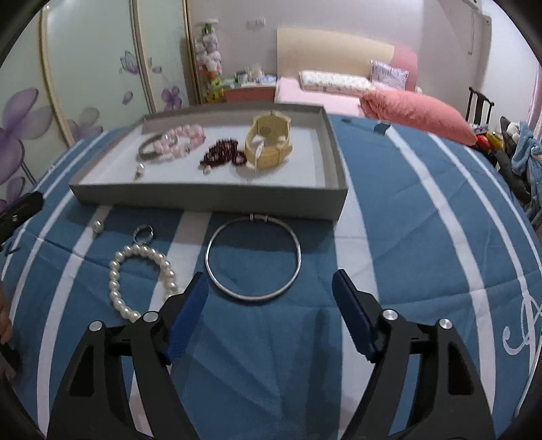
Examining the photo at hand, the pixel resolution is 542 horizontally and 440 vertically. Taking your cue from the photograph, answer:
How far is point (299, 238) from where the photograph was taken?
159mm

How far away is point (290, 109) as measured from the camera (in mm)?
287

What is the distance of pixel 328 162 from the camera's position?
0.216 meters

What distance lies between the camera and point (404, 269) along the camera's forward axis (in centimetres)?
13.5

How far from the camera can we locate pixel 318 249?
15.2 cm

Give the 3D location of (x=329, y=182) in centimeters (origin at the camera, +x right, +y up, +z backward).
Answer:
(5.7, 3.6, -19.5)

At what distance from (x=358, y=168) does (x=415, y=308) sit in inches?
6.43

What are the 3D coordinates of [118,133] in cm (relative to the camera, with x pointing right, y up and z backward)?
(-35.2, 20.0, -35.6)

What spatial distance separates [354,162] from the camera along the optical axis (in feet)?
0.752

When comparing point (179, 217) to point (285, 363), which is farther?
point (179, 217)

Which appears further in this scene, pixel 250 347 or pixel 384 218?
pixel 384 218

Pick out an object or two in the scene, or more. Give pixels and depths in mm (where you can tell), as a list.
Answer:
- pearl bracelet (142, 274)
- pink bead bracelet (183, 135)
- small ring (144, 234)
- dark red bead string (222, 156)
- cream cuff (269, 144)
- grey tray (210, 198): 162 mm

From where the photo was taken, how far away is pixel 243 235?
0.162m

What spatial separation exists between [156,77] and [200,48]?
0.590 meters

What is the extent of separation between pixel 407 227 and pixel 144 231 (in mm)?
239

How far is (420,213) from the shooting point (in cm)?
17.4

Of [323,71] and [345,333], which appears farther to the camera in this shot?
[323,71]
